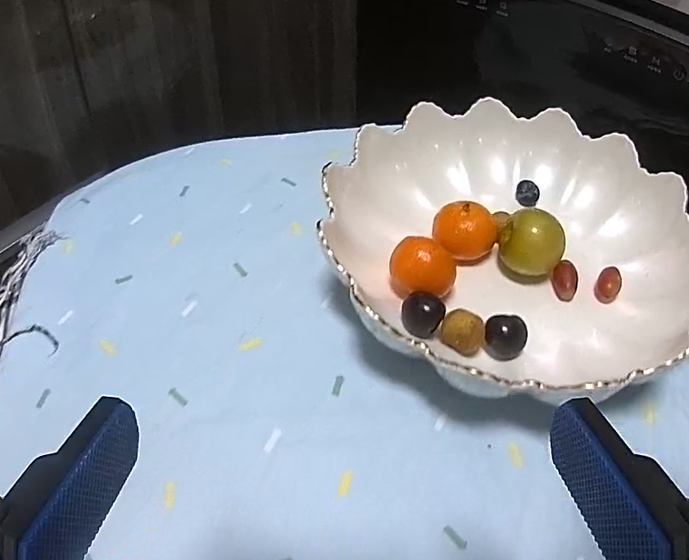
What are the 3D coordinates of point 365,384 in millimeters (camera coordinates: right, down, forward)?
(13, 63, 297)

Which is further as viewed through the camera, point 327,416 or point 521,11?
point 521,11

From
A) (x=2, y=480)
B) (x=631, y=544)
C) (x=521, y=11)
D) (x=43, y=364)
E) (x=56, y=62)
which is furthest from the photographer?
(x=521, y=11)

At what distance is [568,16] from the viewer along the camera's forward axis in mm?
450

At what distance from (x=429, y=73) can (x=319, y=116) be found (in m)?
0.21

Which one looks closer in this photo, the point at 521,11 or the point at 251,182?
the point at 251,182

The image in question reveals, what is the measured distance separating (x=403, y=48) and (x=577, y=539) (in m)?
0.61

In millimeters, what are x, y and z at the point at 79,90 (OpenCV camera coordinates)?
(-284, -200, 456)

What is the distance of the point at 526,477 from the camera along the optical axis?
250 millimetres

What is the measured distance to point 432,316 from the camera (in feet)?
0.96

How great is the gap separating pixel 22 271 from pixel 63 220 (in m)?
0.07

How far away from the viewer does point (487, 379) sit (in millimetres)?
221

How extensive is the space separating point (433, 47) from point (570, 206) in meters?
0.33

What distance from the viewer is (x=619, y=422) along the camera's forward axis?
0.27 m

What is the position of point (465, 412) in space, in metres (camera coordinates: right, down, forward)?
(0.071, 0.078, 0.282)

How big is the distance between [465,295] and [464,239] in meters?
0.04

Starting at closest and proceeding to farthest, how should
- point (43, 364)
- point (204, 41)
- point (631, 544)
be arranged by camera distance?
point (631, 544)
point (43, 364)
point (204, 41)

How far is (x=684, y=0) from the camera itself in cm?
34.4

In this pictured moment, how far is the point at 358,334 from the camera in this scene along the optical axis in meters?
0.32

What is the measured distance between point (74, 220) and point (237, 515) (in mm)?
300

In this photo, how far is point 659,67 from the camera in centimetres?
41.0

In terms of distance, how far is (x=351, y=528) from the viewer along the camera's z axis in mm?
235

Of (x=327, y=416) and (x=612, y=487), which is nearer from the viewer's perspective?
(x=612, y=487)
